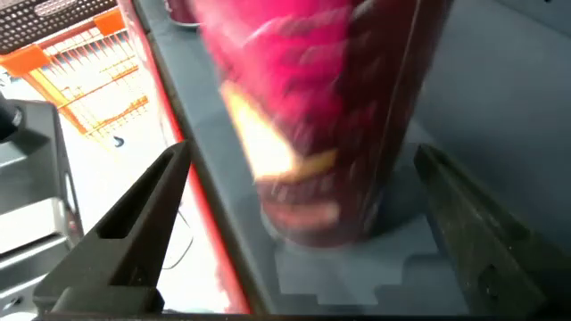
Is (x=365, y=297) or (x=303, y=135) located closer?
(x=303, y=135)

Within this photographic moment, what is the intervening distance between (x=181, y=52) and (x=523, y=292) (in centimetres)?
30.0

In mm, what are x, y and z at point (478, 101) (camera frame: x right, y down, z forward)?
(148, -45, 221)

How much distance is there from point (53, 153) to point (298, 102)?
17.22 inches

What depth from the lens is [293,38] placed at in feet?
0.200

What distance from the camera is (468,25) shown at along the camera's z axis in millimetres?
266

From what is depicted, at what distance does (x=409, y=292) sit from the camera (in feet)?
0.497

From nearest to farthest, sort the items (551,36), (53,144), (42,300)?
(42,300)
(551,36)
(53,144)

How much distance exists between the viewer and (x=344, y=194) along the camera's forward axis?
0.353 feet

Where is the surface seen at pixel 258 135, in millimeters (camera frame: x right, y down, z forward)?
(-8, -7, 91)

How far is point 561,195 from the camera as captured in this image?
175 millimetres

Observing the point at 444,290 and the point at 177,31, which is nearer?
the point at 444,290

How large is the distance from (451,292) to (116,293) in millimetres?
156

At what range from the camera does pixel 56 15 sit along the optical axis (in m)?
0.549

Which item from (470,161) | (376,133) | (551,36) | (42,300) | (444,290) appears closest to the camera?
(42,300)

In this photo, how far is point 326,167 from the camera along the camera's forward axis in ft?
0.301

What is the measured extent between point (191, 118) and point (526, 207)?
0.235 m

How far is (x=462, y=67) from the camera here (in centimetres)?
24.1

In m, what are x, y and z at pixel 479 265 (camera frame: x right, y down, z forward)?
(0.056, 0.030, 0.082)

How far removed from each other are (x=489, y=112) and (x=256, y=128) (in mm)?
205

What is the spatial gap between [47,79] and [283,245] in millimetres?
727

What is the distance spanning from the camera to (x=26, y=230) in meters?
0.314
